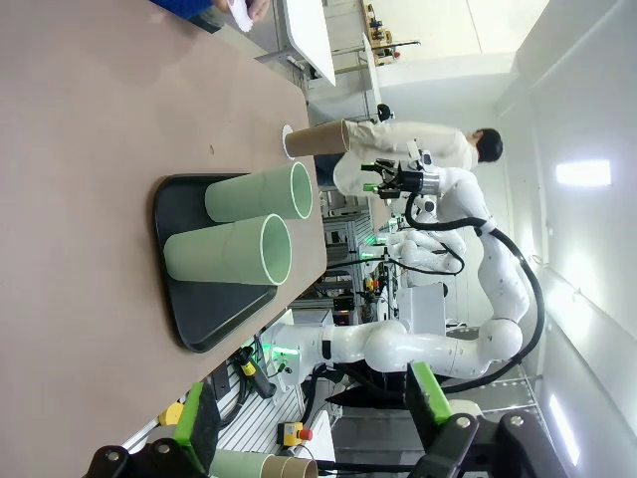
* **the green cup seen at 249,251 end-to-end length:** 17.2 centimeters.
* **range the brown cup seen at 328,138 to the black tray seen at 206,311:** 54.3 centimeters.
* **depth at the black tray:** 55.9 centimeters.
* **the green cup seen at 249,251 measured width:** 7.2 centimeters.
